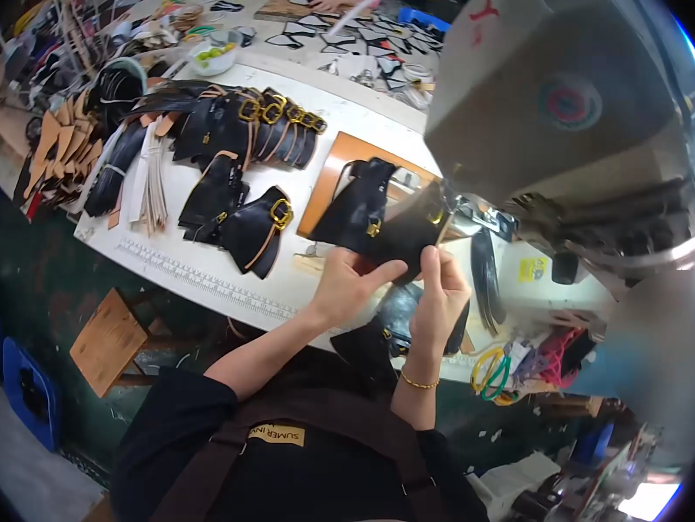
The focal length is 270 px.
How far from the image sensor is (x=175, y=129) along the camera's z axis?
0.364 meters

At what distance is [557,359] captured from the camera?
41.7 centimetres

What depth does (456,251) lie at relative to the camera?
469mm

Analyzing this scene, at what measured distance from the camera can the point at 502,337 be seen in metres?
0.475

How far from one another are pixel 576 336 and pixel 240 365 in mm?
716

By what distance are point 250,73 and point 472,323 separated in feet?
2.249

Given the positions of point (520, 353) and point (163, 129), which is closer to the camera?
point (163, 129)

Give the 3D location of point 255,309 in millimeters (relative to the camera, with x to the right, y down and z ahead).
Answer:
(-135, 72, 374)

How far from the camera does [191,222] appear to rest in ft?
1.179

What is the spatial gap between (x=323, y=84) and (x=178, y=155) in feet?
1.116

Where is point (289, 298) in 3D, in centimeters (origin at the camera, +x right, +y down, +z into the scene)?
(-8.6, 5.6, 38.8)

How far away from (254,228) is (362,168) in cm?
17.7

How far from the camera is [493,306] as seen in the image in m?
0.460

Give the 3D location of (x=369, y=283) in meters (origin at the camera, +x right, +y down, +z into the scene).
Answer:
(0.023, 0.023, 0.269)

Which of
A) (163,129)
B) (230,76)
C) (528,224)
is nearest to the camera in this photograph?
(528,224)

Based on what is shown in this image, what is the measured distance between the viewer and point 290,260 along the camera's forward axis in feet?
1.300

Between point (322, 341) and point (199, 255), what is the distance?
0.228 meters

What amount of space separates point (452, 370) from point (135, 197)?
629 mm

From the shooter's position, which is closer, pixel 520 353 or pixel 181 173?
pixel 181 173

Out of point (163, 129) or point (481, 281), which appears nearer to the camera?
point (163, 129)

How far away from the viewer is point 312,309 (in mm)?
284

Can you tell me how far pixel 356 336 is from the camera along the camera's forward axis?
39.5 cm

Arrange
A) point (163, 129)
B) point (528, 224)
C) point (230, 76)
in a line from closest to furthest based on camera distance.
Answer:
point (528, 224) < point (163, 129) < point (230, 76)
